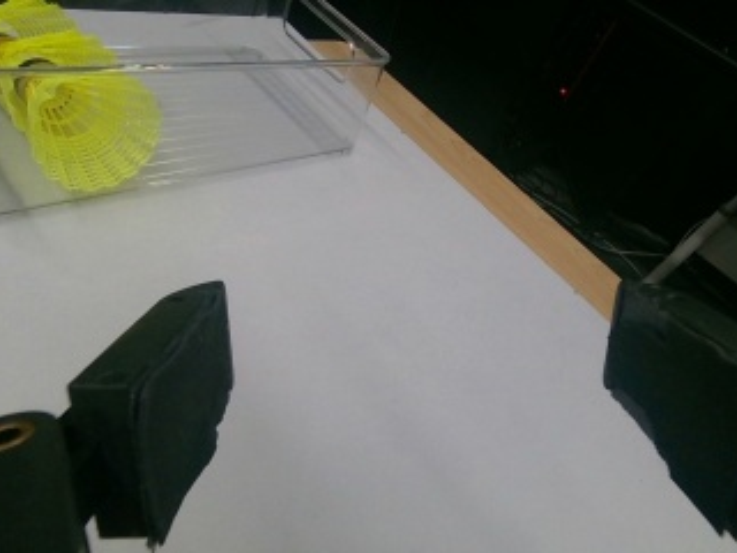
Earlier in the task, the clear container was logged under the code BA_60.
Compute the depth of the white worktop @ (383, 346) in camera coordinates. 271 mm
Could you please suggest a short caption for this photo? Open gripper over a white table
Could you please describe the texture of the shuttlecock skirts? Open mesh netting
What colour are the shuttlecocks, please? Bright yellow
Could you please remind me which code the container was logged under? The container was logged under the code BA_60.
